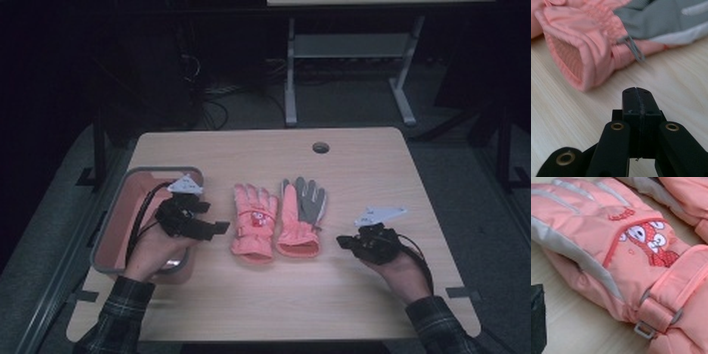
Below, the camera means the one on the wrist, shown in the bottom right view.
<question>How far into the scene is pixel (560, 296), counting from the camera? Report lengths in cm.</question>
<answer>21.7 centimeters</answer>
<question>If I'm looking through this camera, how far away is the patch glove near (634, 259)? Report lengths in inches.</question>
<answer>7.2 inches</answer>
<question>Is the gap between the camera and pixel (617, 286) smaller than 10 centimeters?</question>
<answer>No</answer>
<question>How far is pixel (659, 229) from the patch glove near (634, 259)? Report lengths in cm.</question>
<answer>5.2 centimeters</answer>
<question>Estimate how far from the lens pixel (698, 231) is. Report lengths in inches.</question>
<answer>9.6 inches</answer>
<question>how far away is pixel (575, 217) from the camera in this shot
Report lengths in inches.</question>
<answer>7.6 inches</answer>
